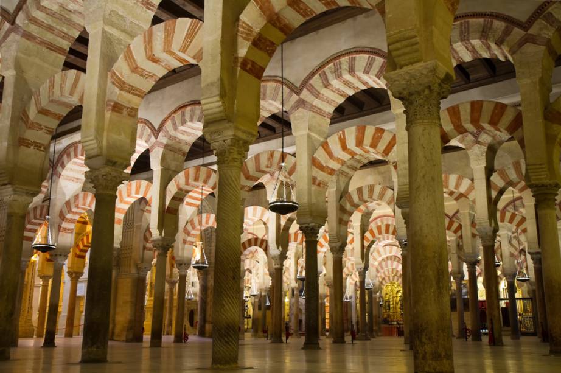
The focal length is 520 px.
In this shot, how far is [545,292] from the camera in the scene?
6.21 m

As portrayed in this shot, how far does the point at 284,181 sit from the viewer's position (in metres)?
7.46

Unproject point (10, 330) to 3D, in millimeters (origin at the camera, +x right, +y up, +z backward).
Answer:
(-3268, -1739, -6336)

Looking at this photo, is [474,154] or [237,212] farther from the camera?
[474,154]

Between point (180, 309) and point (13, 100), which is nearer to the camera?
point (13, 100)

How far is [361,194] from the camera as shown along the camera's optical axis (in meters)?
11.4

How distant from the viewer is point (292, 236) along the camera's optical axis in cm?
1476

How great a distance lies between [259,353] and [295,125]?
3413mm

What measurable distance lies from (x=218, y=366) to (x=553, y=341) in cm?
398

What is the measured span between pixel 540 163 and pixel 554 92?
338cm

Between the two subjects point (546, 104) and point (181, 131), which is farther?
point (181, 131)

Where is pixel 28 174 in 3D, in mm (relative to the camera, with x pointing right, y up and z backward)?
(-3331, 161, -6926)

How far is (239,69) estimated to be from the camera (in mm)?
5293

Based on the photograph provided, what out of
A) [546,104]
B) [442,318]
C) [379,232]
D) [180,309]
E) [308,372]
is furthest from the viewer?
[379,232]

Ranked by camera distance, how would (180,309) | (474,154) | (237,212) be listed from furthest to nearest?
(180,309) → (474,154) → (237,212)

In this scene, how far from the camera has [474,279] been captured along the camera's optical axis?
35.6ft

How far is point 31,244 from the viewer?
472 inches

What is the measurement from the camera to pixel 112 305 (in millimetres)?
13891

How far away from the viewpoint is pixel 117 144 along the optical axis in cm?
602

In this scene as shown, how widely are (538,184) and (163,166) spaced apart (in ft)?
20.1

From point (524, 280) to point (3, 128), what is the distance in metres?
12.5

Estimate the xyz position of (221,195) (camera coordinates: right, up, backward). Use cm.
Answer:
(-57, -9, -502)

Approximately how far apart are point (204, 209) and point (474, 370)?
11217mm
